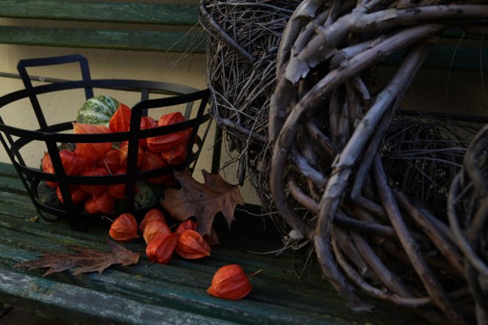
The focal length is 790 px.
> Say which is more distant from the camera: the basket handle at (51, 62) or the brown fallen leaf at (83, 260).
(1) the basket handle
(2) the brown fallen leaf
1
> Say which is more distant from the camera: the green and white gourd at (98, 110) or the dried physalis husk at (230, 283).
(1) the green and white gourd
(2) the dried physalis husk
1
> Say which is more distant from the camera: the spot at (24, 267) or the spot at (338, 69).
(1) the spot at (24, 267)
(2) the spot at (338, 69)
1
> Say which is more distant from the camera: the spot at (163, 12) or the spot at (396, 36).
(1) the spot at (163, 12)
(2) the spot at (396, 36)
1
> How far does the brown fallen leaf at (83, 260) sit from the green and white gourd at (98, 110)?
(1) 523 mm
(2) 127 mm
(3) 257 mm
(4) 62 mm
3
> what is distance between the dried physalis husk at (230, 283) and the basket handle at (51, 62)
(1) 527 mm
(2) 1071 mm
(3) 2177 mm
1
